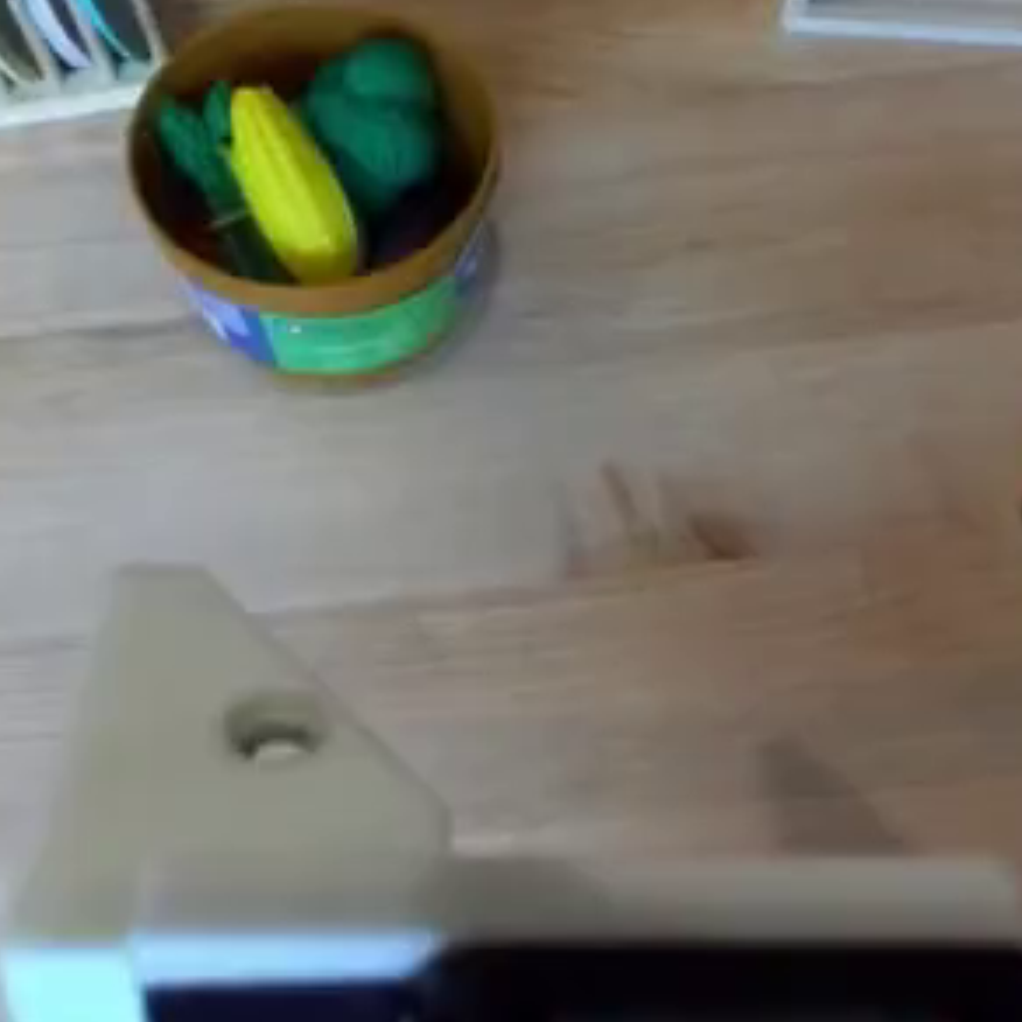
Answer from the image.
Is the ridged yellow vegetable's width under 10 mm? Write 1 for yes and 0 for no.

0

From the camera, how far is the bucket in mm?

It's about 472 mm away.

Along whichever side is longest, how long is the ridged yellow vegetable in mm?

Around 79 mm, longest side.

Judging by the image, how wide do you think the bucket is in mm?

I'd say 134 mm.

